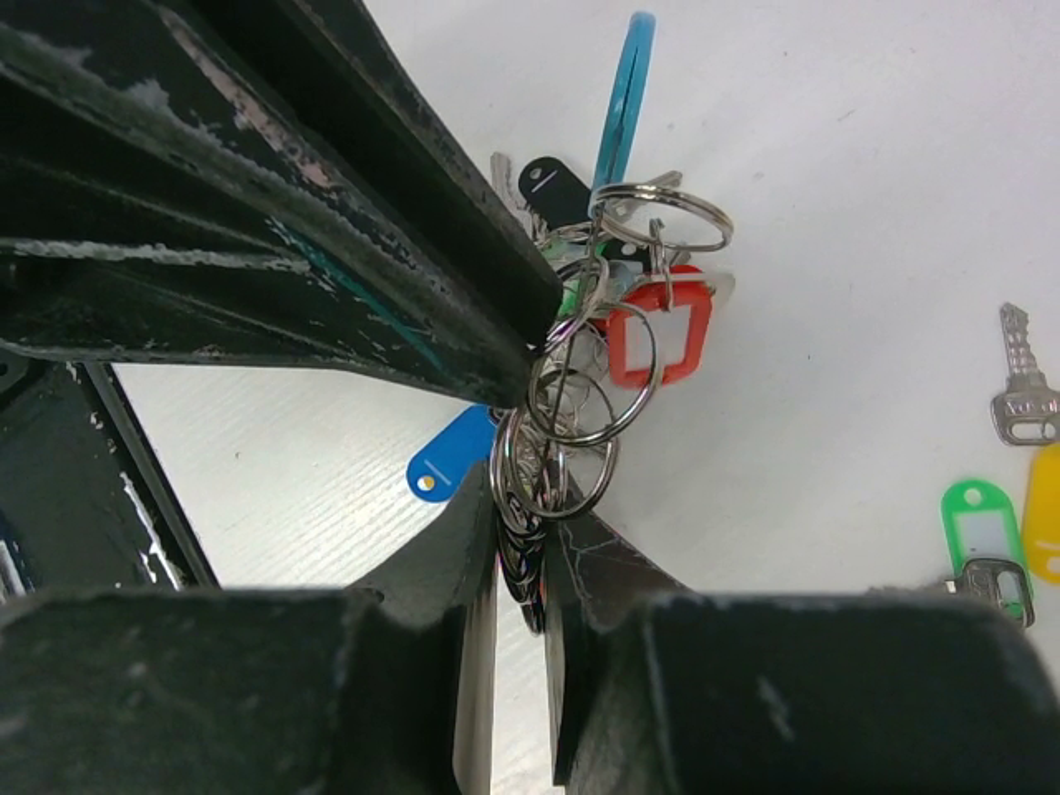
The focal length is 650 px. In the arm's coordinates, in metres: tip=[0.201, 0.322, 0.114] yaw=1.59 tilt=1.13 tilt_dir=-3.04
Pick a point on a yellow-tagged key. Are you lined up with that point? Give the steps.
Yellow-tagged key: pixel (1044, 492)
Spot straight below the gripper: (567, 505)
Error right in the picture ~ 0.165 m
Error up in the picture ~ 0.003 m
Picture right, in the arm's axes = (cos(yaw), sin(yaw)) = (cos(1.59), sin(1.59)) = (-0.019, 1.000)
Picture up, in the arm's axes = (-sin(yaw), cos(yaw)) = (-1.000, -0.019)
Move = error right * picture right + error up * picture up = 0.165 * (-0.019, 1.000) + 0.003 * (-1.000, -0.019) = (-0.006, 0.165) m
New position = tip + move = (0.201, 0.322) + (-0.006, 0.165) = (0.195, 0.487) m
Length of the move = sqrt((-0.006)**2 + 0.165**2) = 0.165 m
Lined up (within 0.02 m)? 0.165 >= 0.02, so no
